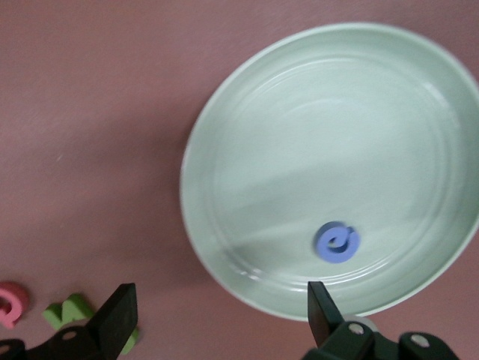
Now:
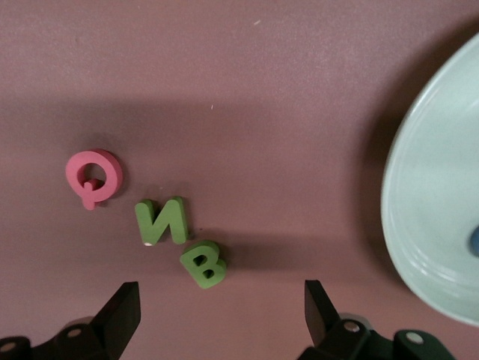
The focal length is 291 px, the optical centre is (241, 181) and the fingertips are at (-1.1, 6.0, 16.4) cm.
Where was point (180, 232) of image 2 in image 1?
[84, 319]
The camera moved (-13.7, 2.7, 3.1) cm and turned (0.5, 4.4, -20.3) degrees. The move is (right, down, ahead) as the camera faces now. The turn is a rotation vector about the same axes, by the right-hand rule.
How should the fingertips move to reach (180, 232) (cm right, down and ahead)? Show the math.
Match in image 1: (84, 319)
Lens distortion: small
Without the rotation = (84, 319) rotated by (-0.5, -4.4, 20.3) degrees = (12, 259)
Parallax in x = 12 - 180 = -168 px
Pixels from centre = 12 - 241 = -229 px
Depth = (focal length * move right - pixels from centre * move ahead) / parallax = (291 * (-13.7) - (-229) * 3.1) / (-168) = (-3986.7 - (-709.9)) / (-168) = -3276.8 / (-168) = 19.5 cm
Right of the camera = (x - centre x) * depth / focal length = (180 - 241) * 19.5 / 291 = -4.1 cm
Down from the camera = (y - centre y) * depth / focal length = (232 - 181) * 19.5 / 291 = 3.4 cm
Offset = (right, down, depth) - fingertips = (-4.1, 3.4, 19.5) - (-1.1, 6.0, 16.4) = (-3.0, -2.6, 3.1) cm
If I closed now, would that point be between the fingertips? no
